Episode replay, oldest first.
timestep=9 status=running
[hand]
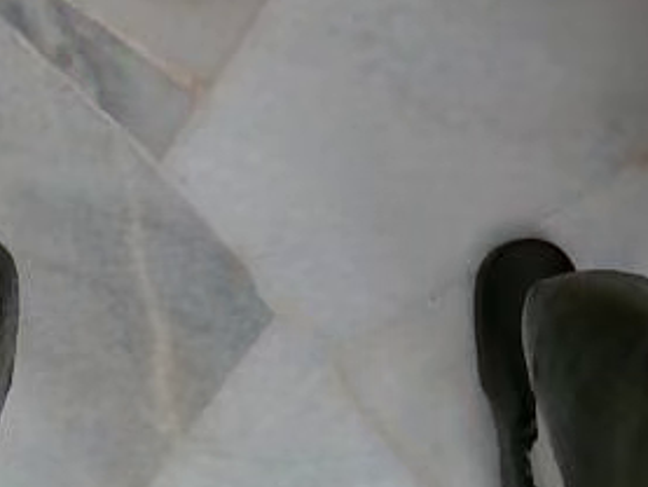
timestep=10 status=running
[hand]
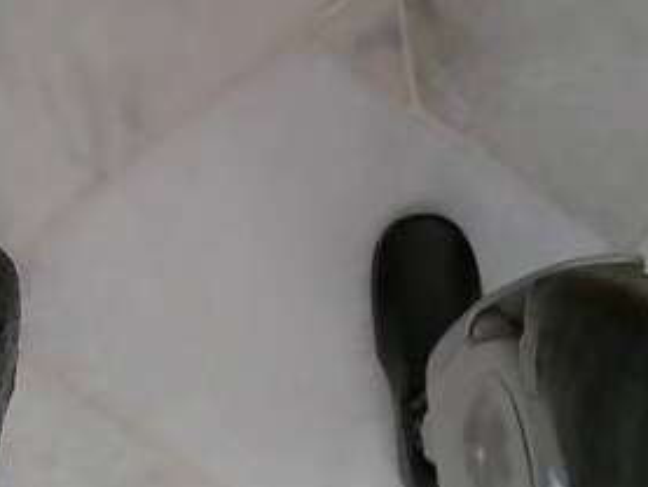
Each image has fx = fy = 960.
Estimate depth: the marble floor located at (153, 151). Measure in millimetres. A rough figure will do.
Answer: 634
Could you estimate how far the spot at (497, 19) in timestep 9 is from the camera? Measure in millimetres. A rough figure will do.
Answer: 641
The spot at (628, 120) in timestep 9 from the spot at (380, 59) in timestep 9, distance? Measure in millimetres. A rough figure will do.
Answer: 164
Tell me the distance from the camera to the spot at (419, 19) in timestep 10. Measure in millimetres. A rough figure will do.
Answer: 635
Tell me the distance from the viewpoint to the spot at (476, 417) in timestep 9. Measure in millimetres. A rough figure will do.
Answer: 640
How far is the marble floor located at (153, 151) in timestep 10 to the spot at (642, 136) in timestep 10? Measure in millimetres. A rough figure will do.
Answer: 320
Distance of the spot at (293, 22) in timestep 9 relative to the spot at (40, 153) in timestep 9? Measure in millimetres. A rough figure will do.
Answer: 195
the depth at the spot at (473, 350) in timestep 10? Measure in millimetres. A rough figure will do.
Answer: 377
